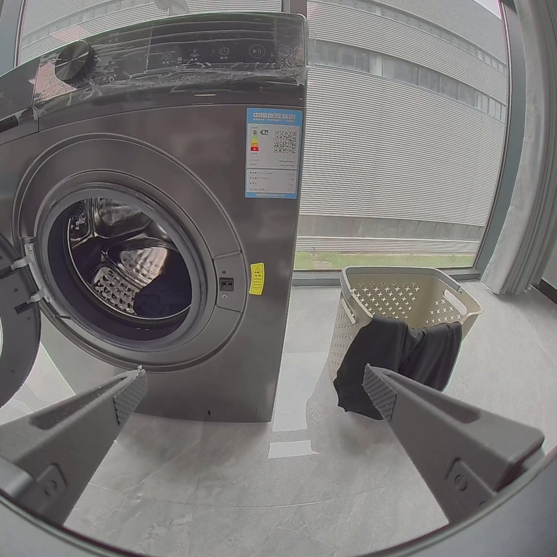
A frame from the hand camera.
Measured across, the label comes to 6.6cm.
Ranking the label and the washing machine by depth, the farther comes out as the washing machine.
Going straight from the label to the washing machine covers 30.4cm.
